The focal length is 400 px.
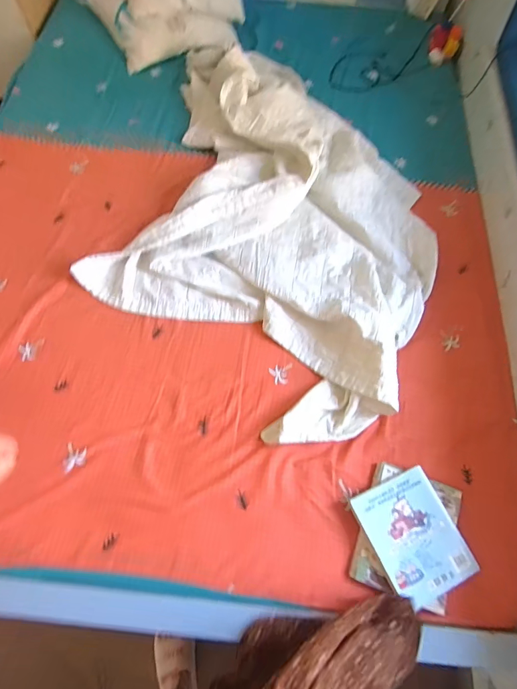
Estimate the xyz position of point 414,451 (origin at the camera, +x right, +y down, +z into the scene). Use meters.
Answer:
(0.343, 0.236, 0.881)

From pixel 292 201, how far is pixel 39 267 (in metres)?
0.69

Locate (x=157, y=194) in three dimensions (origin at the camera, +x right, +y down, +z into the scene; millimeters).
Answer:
(-293, -437, 1168)

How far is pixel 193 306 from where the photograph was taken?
101.5 cm

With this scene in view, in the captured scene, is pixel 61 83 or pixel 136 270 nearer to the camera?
pixel 136 270

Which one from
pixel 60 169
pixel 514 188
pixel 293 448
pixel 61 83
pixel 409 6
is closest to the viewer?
pixel 293 448

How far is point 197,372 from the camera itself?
0.95 meters

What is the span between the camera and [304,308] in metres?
0.96

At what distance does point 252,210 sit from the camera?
3.510 ft

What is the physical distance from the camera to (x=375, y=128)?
130.1 cm

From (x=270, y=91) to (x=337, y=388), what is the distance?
0.93 metres

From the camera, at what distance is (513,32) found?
43.73 inches

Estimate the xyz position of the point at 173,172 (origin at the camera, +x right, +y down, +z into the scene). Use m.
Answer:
(-0.253, -0.509, 1.191)

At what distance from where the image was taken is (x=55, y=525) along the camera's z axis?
0.80 m

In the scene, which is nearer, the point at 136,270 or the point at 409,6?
the point at 136,270

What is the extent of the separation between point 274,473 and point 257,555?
15.8 cm

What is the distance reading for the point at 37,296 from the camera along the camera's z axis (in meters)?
1.01

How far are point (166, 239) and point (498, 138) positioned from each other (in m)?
0.95

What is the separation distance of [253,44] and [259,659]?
178.9cm

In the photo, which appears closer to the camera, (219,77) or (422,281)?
(422,281)

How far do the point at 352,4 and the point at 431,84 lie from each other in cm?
49.4

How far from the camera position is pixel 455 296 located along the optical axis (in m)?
1.05

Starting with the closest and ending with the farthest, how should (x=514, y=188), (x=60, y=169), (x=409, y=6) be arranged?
(x=514, y=188) → (x=60, y=169) → (x=409, y=6)
